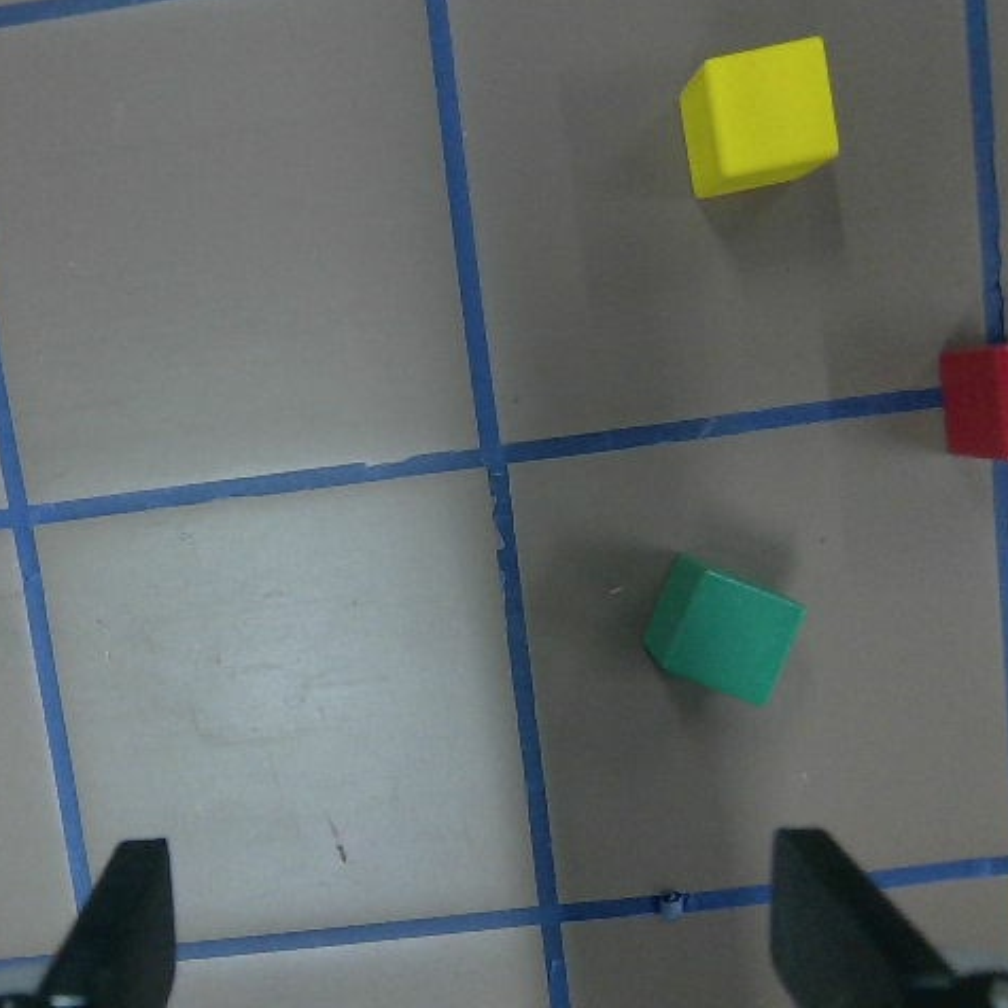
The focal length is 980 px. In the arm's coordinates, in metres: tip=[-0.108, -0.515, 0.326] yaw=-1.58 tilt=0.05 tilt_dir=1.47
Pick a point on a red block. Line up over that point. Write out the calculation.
Red block: pixel (1002, 391)
Going straight down, the gripper lands at: (445, 550)
Gap right in the picture ≈ 0.239 m
Gap up in the picture ≈ 0.075 m
Picture right, in the arm's axes = (cos(yaw), sin(yaw)) = (cos(-1.58), sin(-1.58)) = (-0.009, -1.000)
Picture up, in the arm's axes = (-sin(yaw), cos(yaw)) = (1.000, -0.009)
Move = gap right · picture right + gap up · picture up = 0.239 · (-0.009, -1.000) + 0.075 · (1.000, -0.009) = (0.073, -0.240) m
New position = tip + move = (-0.108, -0.515) + (0.073, -0.240) = (-0.035, -0.755) m
Distance to move = √(0.073² + (-0.240)²) = 0.251 m
Lined up before moving (within 0.02 m)? 0.251 ≥ 0.02, so no
